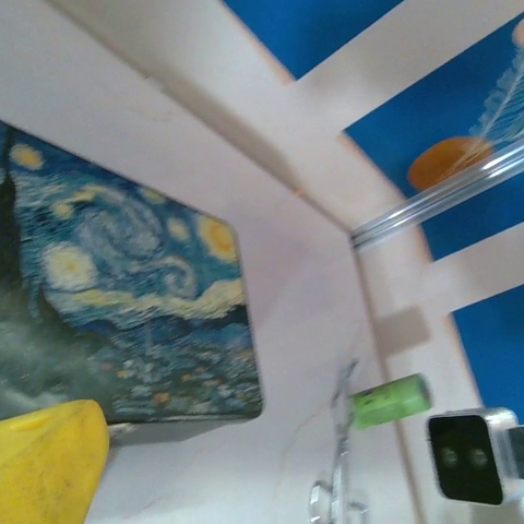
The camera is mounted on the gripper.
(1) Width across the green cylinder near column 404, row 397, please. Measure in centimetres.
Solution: 4.8 cm
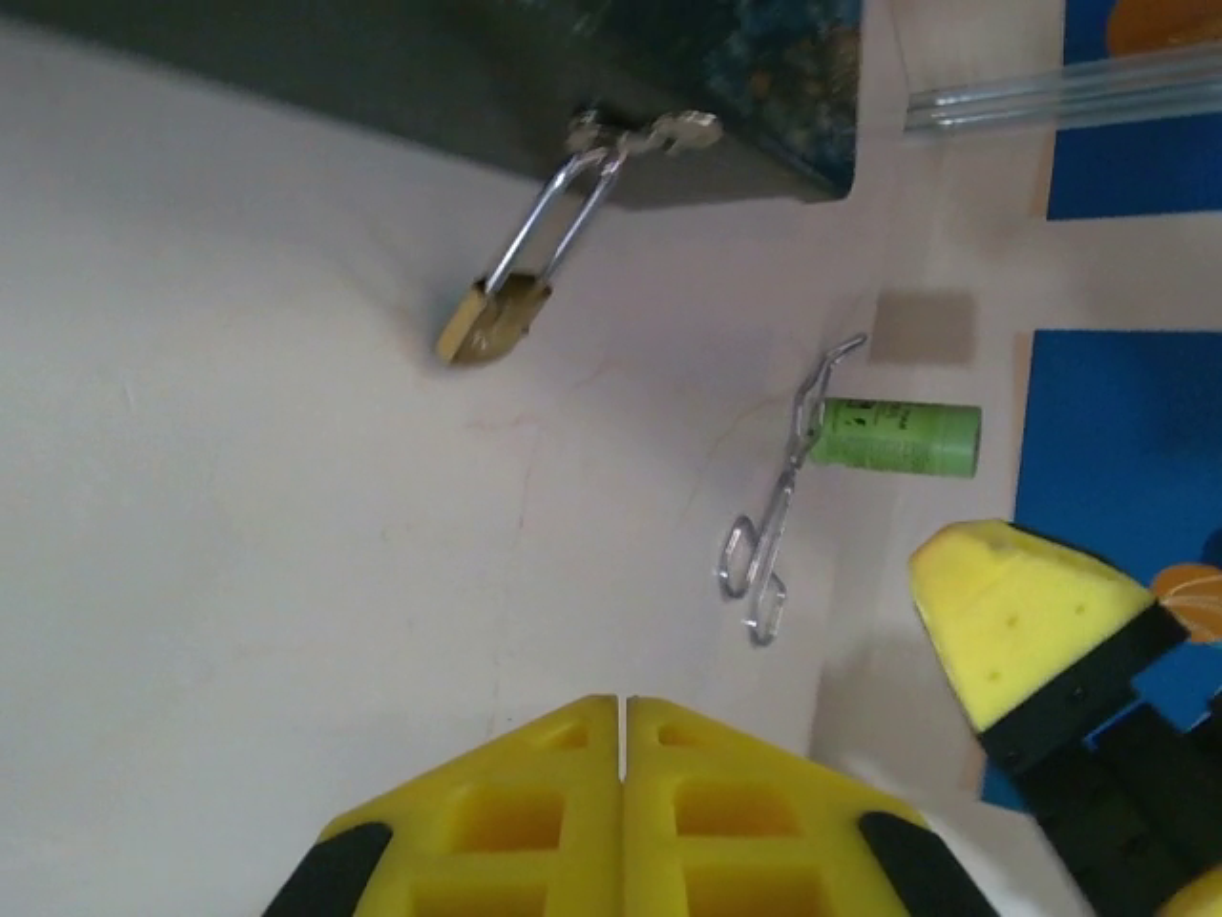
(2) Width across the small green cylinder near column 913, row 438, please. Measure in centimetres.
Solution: 4.8 cm
